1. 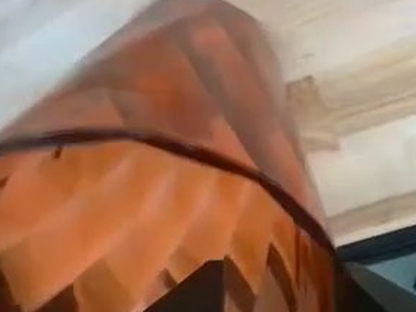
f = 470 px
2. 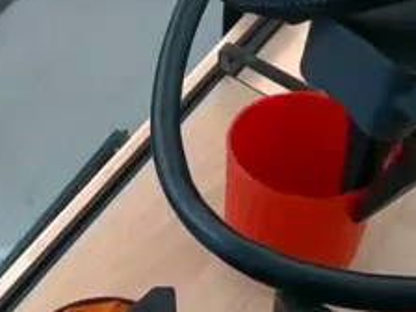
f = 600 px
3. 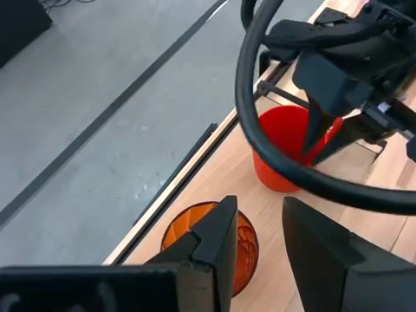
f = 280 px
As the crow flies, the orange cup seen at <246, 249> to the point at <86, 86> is 1.972 metres.
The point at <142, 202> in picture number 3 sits 1.482 metres from the camera.
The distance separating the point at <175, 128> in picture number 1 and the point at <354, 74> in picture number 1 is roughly 0.131 metres.
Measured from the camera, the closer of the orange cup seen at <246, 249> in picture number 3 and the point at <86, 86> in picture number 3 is the orange cup seen at <246, 249> in picture number 3.
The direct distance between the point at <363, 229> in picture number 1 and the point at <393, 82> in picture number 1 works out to 0.086 metres.
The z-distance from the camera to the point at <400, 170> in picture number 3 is 0.507 metres.
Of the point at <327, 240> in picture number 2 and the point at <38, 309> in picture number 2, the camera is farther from the point at <38, 309> in picture number 2.
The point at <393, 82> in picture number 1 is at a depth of 0.195 metres.
